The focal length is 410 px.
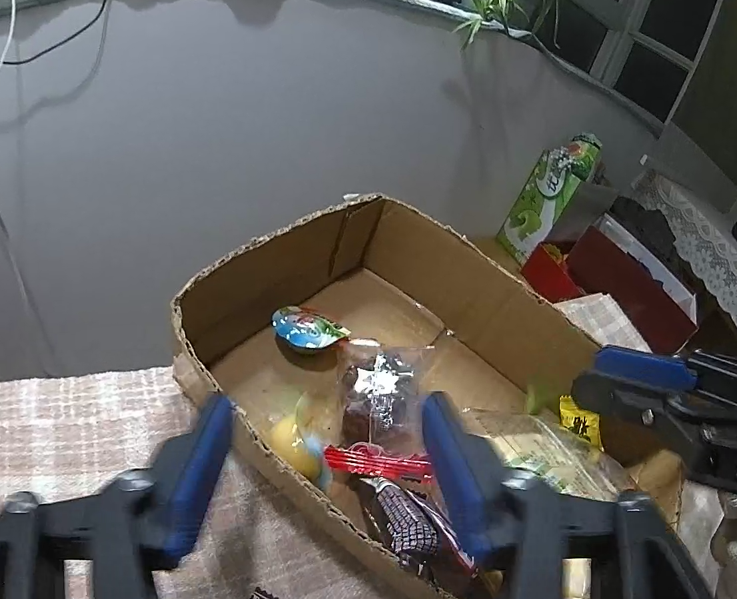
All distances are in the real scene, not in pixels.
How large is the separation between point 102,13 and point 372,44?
0.345 metres

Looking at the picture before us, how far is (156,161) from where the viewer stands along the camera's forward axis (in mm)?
465

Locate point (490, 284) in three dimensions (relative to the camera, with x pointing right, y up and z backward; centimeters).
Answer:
(7.5, 0.9, -24.4)

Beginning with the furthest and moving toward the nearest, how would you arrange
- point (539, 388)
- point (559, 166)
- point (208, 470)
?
point (559, 166), point (539, 388), point (208, 470)

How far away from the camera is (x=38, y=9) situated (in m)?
0.248

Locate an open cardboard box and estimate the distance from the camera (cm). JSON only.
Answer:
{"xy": [268, 257], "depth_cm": 19.6}

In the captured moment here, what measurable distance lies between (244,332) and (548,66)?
0.701 m

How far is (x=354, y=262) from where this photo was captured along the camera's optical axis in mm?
277

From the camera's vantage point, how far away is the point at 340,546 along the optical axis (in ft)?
0.521

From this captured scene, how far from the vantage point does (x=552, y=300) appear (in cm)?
76.9

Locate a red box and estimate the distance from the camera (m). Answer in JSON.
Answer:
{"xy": [629, 277], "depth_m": 0.659}

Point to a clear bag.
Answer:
(378,391)

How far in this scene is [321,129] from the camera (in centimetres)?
53.8

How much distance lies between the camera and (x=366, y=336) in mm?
244

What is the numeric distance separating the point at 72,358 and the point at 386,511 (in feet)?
2.477

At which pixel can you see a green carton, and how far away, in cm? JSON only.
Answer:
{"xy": [548, 198], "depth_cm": 76.8}

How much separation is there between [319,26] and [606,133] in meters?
0.721

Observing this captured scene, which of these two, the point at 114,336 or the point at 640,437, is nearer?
the point at 640,437

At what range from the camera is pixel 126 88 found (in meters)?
0.378

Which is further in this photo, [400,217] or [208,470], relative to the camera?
[400,217]

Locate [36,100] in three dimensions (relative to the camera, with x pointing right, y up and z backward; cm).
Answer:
(-38.9, 24.0, -32.5)
